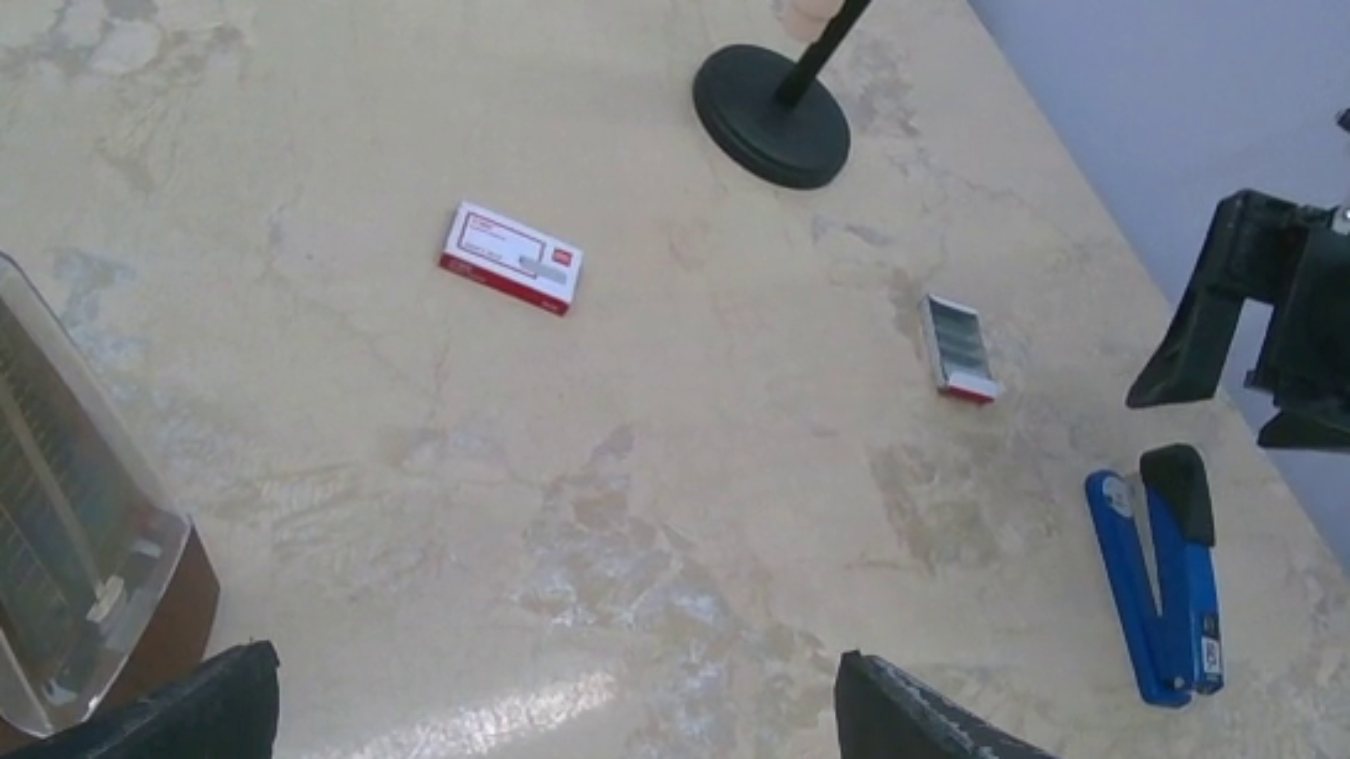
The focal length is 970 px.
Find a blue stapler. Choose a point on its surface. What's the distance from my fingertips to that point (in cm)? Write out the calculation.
Where the fingertips would meet: pixel (555, 671), depth ≈ 14.8 cm
Blue stapler: pixel (1173, 634), depth ≈ 53.8 cm
Ahead = object depth - fingertip depth = 53.8 - 14.8 = 39.0 cm
Right of the fingertips ≈ 32.6 cm
Down from the fingertips ≈ 4.4 cm
Distance = √(ahead² + right² + down²) = √(39.0² + 32.6² + 4.4²) = 51.0 cm
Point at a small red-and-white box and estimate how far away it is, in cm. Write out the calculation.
Pixel: (490, 250)
Opposite edges: (451, 232), (574, 284)
Apparent size = √((574 - 451)² + (284 - 232)²) = 134 px
Real size ≈ 6.6 cm
Distance = focal length · real size / apparent size = 970 · 6.6 / 134 = 47.8 cm
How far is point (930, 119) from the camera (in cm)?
73.3
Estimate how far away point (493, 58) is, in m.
0.564
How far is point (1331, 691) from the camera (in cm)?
62.3
